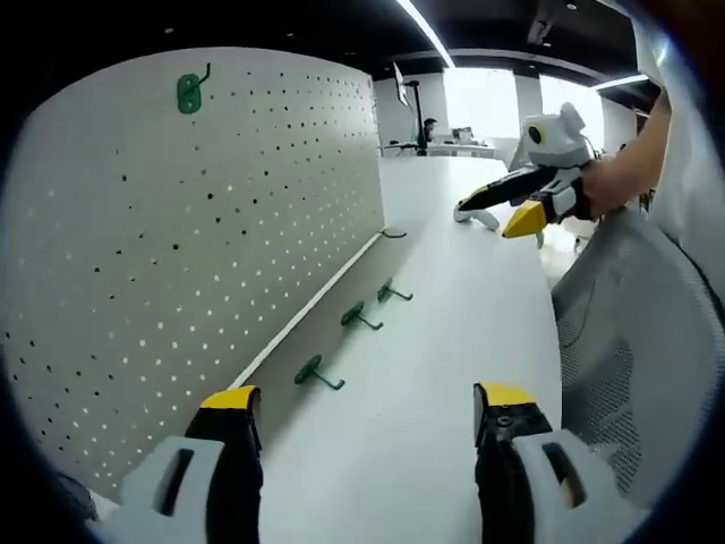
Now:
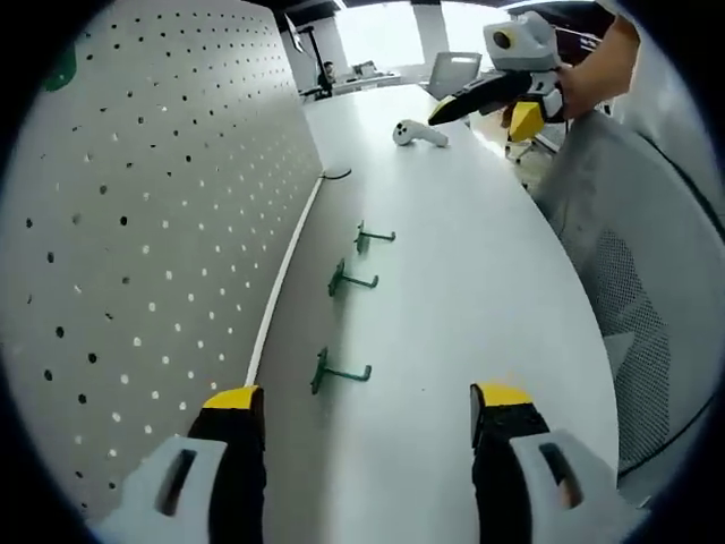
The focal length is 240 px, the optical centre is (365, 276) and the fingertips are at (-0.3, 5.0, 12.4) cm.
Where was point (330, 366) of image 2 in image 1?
[317, 370]
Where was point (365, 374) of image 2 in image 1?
[337, 385]
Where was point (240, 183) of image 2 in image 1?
[305, 220]
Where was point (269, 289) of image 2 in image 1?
[289, 317]
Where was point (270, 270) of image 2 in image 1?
[297, 301]
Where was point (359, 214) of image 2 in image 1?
[395, 272]
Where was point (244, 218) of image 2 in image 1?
[299, 247]
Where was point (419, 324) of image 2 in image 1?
[396, 367]
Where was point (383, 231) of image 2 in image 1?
[404, 291]
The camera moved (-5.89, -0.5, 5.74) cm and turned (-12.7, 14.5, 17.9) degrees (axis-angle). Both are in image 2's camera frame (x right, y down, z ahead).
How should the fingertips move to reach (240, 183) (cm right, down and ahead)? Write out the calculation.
Same point in image 1: (305, 220)
Lens distortion: too large to triangulate
Depth ~ 20.4 cm
Right of the camera ~ -12.5 cm
Down from the camera ~ -9.4 cm
Offset = (right, down, depth) - fingertips = (-12.5, -9.4, 20.4) - (-0.3, 5.0, 12.4) = (-12.2, -14.4, 8.0) cm
Between the fingers? no
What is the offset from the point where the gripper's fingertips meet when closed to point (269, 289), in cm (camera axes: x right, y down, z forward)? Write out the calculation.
Same point in image 1: (289, 317)
Lens distortion: too large to triangulate
Depth ~ 25.3 cm
Right of the camera ~ -10.8 cm
Down from the camera ~ 1.5 cm
Offset = (right, down, depth) - fingertips = (-10.8, 1.5, 25.3) - (-0.3, 5.0, 12.4) = (-10.5, -3.5, 12.9) cm
Between the fingers? no
